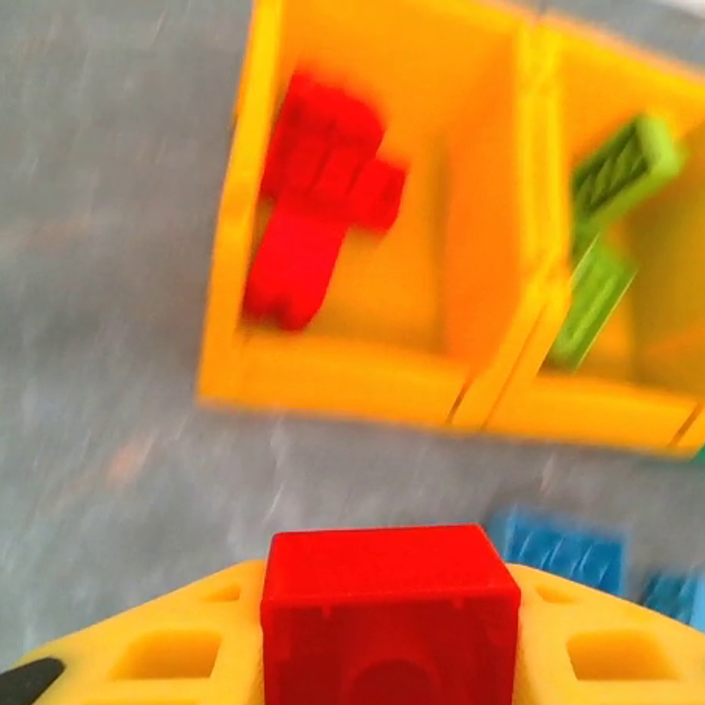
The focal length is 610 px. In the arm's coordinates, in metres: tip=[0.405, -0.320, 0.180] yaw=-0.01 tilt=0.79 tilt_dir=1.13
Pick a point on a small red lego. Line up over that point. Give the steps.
Small red lego: at (390, 625)
Spot straight below the gripper: (233, 558)
Error right in the image ~ -0.010 m, ignoring height (the point only appears right of the landing spot because of the viewpoint)
Error up in the image ~ 0.000 m
Image right, in the arm's axes = (cos(yaw), sin(yaw)) = (cos(-0.01), sin(-0.01)) = (1.000, -0.010)
Image up, in the arm's axes = (-sin(yaw), cos(yaw)) = (0.010, 1.000)
Move = error right * image right + error up * image up = -0.010 * (1.000, -0.010) + 0.000 * (0.010, 1.000) = (-0.010, 0.000) m
New position = tip + move = (0.405, -0.320) + (-0.010, 0.000) = (0.395, -0.320) m
Length of the move = sqrt((-0.010)**2 + 0.000**2) = 0.010 m
Already lined up (within 0.02 m)? 0.010 < 0.02, so yes
